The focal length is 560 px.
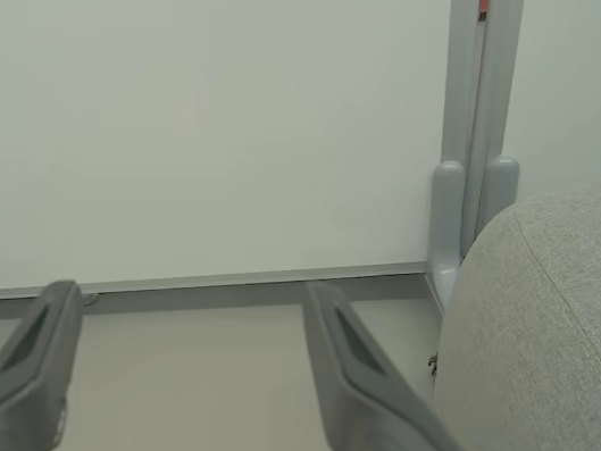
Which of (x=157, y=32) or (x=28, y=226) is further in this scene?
(x=28, y=226)

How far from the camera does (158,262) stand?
85.8cm

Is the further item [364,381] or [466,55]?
[466,55]

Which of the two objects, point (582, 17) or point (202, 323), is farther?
point (202, 323)

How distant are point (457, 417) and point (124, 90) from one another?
21.70 inches

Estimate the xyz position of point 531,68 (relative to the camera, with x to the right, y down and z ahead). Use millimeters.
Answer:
(269, -187, 753)

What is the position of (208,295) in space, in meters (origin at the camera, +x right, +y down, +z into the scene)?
(-0.159, 0.123, 0.956)

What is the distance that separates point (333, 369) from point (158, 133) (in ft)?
2.345

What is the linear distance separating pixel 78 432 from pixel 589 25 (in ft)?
2.628

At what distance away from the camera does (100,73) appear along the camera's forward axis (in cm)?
71.4

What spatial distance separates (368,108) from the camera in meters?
0.765

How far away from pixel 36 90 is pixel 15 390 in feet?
2.449

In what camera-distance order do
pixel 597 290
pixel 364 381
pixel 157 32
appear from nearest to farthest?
pixel 364 381 → pixel 597 290 → pixel 157 32

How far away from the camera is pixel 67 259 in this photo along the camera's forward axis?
0.847 metres

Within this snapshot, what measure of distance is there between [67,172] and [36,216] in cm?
9.8

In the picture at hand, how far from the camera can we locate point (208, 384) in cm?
77.0

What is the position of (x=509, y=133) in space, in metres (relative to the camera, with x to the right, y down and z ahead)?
(0.258, -0.115, 0.790)

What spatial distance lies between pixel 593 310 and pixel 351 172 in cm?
46.1

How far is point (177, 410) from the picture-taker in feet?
2.392

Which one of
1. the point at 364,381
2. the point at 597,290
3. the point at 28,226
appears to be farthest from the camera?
the point at 28,226

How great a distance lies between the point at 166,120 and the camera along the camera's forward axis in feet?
2.469

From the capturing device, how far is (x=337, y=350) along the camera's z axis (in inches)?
3.69

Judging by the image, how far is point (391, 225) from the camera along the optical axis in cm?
85.0
